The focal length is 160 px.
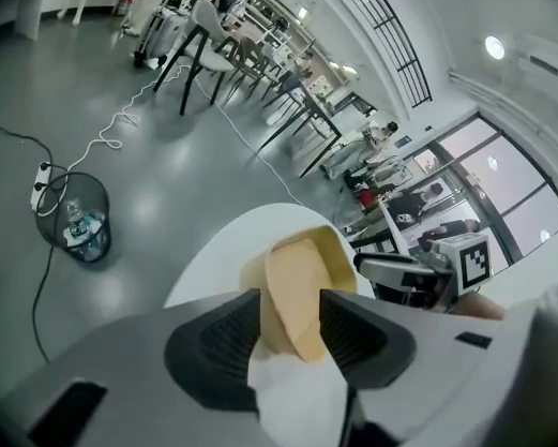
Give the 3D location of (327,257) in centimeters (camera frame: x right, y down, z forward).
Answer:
(7.6, 5.6, 25.0)

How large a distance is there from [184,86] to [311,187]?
183.1 cm

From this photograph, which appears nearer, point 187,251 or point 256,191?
point 187,251

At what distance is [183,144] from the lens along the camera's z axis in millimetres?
924

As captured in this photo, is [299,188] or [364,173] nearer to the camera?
[299,188]

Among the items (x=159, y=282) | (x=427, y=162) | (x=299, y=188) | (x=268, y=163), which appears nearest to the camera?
(x=159, y=282)

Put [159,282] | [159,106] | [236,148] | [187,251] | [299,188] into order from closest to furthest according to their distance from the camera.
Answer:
[159,282] → [187,251] → [159,106] → [236,148] → [299,188]

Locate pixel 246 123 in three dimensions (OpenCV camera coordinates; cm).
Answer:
(-37.4, -111.2, 161.9)

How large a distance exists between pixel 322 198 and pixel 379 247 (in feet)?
7.134

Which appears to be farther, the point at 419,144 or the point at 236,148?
the point at 419,144

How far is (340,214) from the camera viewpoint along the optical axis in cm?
241.9

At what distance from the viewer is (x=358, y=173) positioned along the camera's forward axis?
4086 millimetres

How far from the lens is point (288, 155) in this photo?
200.7 centimetres

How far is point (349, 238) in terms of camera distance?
2231 mm

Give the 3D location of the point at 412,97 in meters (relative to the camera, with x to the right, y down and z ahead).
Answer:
(3.711, -3.525, 2.894)

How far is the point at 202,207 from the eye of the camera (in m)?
0.877

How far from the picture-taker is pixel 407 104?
2984 millimetres

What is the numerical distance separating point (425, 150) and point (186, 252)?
203.21 inches

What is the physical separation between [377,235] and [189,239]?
3.698 ft

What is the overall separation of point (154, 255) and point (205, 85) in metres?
1.801

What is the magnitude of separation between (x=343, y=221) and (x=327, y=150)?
1154mm

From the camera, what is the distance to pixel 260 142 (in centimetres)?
165.9

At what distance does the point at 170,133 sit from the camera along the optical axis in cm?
87.3
